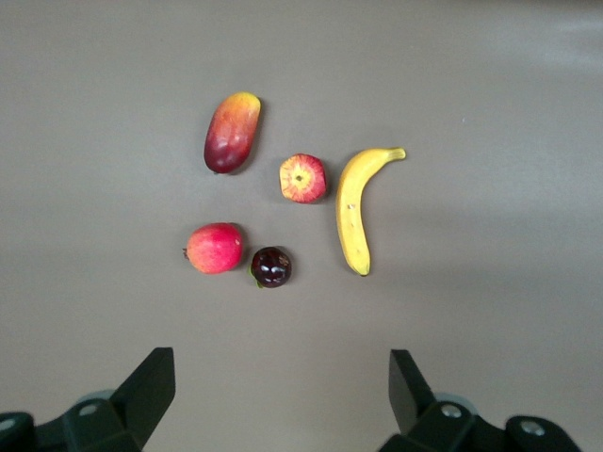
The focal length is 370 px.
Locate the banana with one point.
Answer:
(356, 209)

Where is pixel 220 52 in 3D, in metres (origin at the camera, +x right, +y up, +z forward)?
(-0.125, 0.267, 0.545)

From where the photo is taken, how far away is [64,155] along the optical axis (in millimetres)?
581

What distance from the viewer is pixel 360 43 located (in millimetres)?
528

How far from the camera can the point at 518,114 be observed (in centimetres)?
51.9

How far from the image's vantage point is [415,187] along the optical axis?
0.54 m

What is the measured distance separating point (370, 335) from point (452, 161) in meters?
0.29

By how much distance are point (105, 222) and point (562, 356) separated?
74.3cm

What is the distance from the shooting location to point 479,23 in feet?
1.68

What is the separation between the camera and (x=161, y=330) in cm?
60.0

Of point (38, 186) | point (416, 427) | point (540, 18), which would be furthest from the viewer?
point (38, 186)

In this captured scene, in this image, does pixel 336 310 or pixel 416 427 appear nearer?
pixel 416 427

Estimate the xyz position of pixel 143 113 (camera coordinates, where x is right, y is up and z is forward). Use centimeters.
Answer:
(-25.0, 18.1, 56.3)

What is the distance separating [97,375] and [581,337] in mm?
779

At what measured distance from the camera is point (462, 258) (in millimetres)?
547

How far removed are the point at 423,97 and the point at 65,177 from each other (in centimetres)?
57.2

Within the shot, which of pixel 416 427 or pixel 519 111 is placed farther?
pixel 519 111

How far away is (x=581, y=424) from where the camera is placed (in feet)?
1.83
